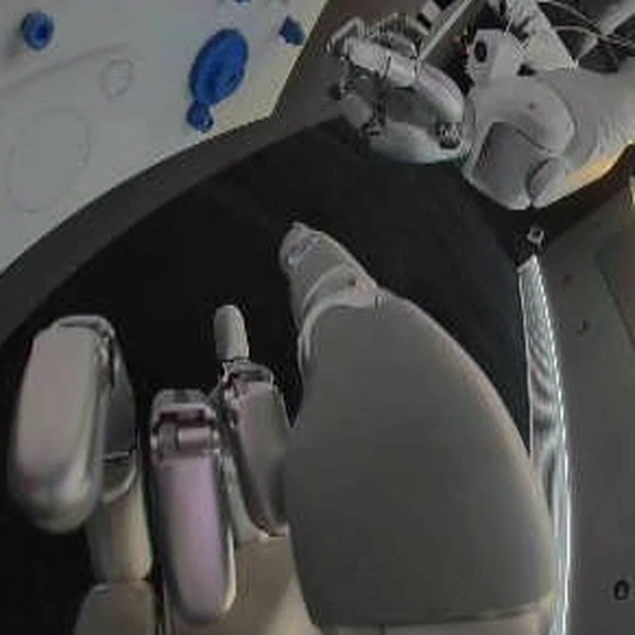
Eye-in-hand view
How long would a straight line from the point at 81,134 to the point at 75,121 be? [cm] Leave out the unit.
1.2

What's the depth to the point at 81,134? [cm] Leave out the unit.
15.1

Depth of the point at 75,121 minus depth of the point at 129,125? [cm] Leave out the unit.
-4.8

